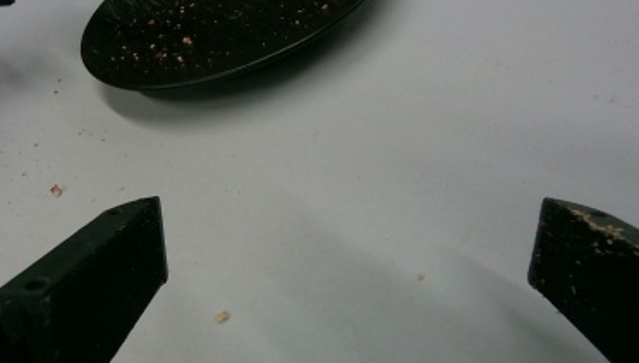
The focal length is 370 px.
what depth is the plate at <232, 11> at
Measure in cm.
23.8 centimeters

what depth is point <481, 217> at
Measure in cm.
13.0 centimeters

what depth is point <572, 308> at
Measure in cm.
7.8 centimeters

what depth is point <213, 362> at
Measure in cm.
12.2 centimeters

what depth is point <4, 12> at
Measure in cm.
36.7 centimeters

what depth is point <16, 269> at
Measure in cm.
16.5 centimeters

